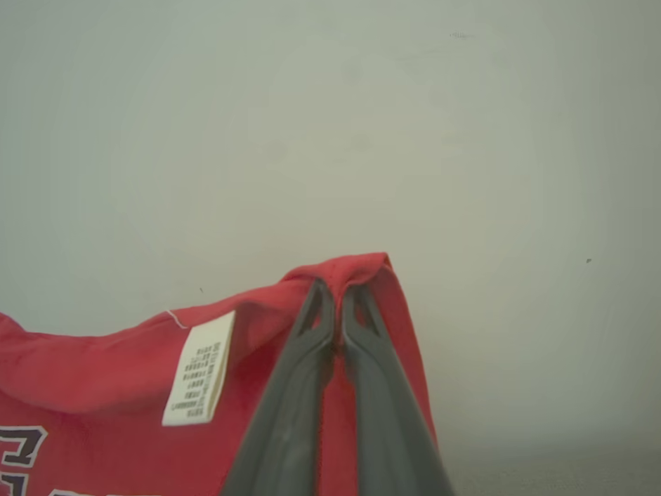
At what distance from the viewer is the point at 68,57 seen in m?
0.479

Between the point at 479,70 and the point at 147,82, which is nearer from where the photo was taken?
the point at 479,70

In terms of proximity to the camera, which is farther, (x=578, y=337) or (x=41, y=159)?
(x=41, y=159)

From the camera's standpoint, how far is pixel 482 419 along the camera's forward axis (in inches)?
20.00

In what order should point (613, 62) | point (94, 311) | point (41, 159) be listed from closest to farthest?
point (613, 62) < point (41, 159) < point (94, 311)

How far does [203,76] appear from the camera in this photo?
0.437 meters

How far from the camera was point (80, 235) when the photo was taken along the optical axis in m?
0.580

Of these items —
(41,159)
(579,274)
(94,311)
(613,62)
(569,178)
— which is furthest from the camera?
(94,311)

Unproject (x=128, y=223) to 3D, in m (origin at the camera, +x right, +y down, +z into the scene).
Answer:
(-0.326, -0.039, 0.579)

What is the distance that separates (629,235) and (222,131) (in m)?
0.534

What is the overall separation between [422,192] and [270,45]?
0.248m

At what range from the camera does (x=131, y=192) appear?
539 millimetres

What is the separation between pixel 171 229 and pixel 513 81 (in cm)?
50.7

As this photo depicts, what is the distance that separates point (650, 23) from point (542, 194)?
0.187m

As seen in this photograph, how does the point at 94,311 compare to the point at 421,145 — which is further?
the point at 94,311

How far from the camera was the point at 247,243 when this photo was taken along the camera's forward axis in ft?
1.792

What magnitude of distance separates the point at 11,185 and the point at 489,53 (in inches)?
26.80

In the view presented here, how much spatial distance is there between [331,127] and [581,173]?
0.298 meters

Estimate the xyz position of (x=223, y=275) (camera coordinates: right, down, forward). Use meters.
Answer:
(-0.174, 0.045, 0.572)

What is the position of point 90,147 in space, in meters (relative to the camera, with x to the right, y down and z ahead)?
(-0.337, -0.140, 0.508)

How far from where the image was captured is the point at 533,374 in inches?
18.83

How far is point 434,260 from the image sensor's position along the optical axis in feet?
1.599

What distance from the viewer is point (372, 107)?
402 millimetres
